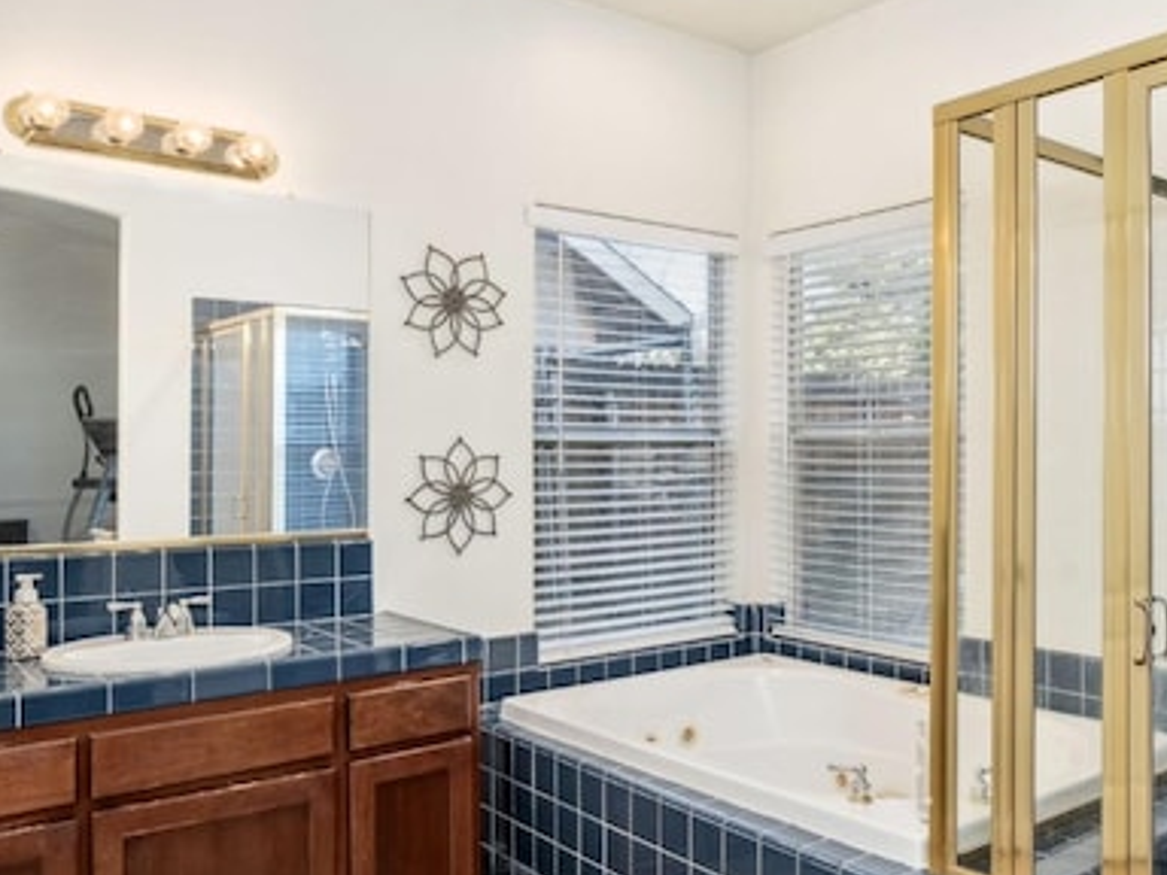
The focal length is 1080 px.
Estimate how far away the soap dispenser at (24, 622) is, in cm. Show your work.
Endpoints: (26, 572), (26, 662)
True span ≈ 21.1 cm
Apparent span = 662 − 572 = 90 px
Distance = focal length × true span / apparent span = 1080 × 21.1 / 90 = 253.2 cm
